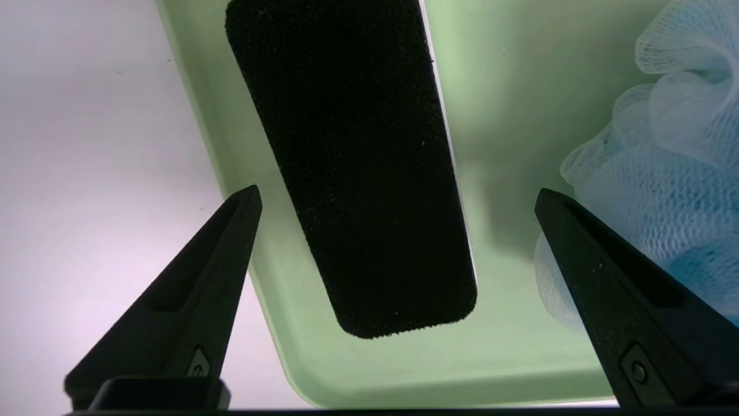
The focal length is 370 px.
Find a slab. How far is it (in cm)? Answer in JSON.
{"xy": [352, 168], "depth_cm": 12.0}
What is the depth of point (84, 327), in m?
0.196
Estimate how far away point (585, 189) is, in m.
0.121
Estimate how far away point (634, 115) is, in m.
0.112
